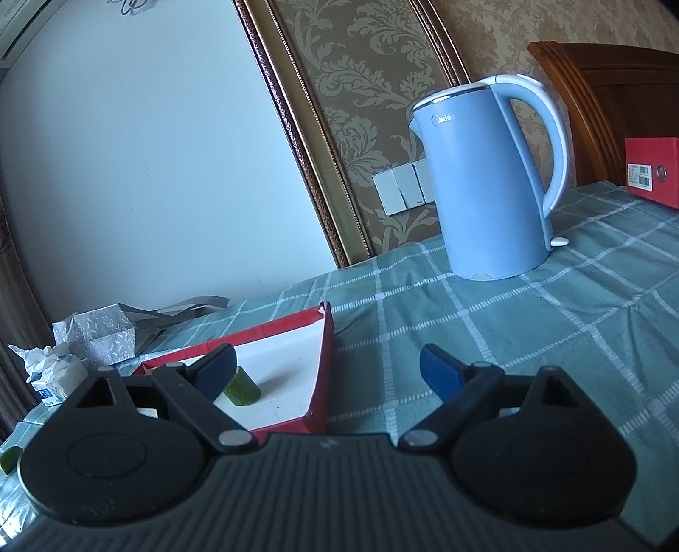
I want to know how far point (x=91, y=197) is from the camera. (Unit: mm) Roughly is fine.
772 mm
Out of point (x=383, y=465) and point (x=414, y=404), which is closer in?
point (x=383, y=465)
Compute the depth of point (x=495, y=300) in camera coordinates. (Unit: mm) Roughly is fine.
303 mm
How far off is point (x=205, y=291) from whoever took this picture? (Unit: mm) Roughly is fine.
818 mm
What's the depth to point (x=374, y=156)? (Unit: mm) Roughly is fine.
607 mm
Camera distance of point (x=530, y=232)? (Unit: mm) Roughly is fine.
314 mm
